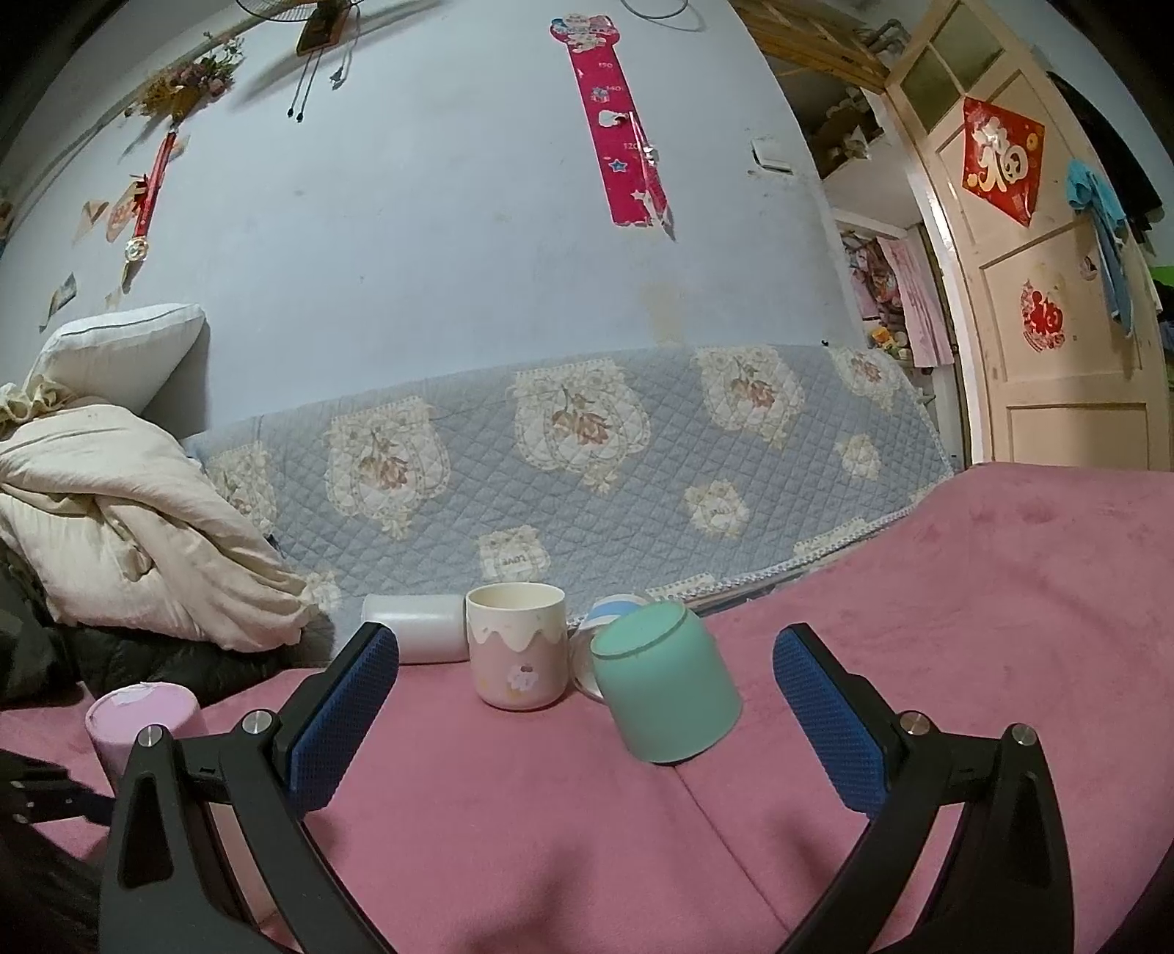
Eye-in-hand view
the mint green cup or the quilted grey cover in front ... mint green cup
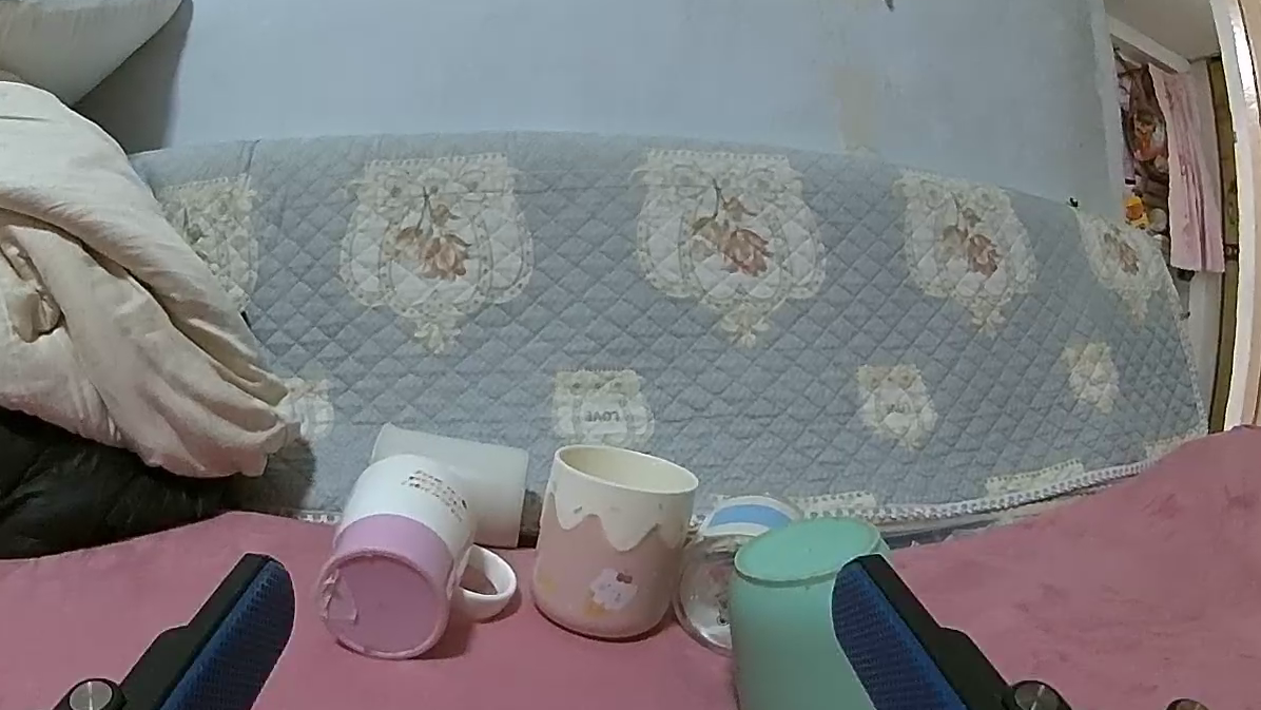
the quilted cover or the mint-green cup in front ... mint-green cup
